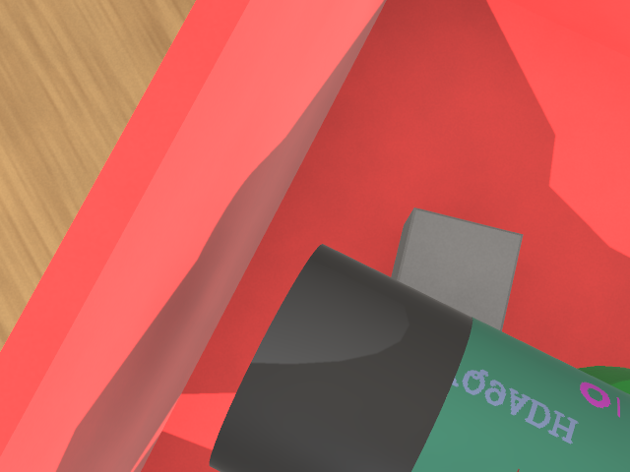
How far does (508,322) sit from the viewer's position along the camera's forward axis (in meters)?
0.306

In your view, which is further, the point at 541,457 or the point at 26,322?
the point at 541,457

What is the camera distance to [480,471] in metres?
0.182

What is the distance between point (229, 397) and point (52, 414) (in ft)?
0.495

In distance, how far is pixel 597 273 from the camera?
308 mm

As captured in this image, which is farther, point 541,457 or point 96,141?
point 96,141

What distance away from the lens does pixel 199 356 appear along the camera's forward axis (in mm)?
300

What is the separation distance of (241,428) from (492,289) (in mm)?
111

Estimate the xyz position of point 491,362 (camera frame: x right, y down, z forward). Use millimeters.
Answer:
(39, 28, 194)

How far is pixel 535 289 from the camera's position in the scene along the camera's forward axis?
30.8 centimetres

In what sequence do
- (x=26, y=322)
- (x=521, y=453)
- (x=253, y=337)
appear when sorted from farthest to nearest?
(x=253, y=337)
(x=521, y=453)
(x=26, y=322)

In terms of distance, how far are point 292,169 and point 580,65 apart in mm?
112

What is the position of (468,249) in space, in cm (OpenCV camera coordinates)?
(4.7, 0.4, 27.4)

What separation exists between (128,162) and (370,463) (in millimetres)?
84

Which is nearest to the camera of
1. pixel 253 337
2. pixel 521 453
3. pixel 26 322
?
pixel 26 322

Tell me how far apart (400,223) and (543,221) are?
0.166 ft

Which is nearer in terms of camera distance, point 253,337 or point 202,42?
point 202,42

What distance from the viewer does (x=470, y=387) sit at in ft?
0.616

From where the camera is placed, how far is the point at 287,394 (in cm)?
18.6

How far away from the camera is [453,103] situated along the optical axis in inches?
12.51

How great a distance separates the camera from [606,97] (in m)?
0.318

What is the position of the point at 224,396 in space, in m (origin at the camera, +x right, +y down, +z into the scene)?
(-0.031, 0.055, 0.302)

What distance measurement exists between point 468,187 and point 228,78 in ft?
0.557
